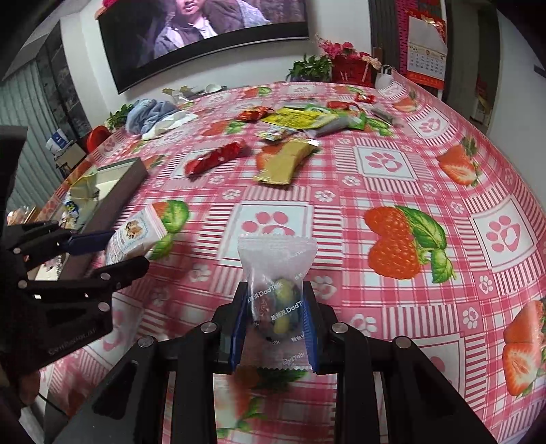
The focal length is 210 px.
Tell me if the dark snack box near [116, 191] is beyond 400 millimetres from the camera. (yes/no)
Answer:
No.
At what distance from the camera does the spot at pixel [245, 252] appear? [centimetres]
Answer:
About 11.9 centimetres.
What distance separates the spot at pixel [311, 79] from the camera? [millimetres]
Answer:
About 1089 millimetres.
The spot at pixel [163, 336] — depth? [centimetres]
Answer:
About 12.9 centimetres.
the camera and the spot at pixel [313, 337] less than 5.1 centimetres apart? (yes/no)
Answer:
No.
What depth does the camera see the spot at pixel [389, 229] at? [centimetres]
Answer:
About 16.4 centimetres.
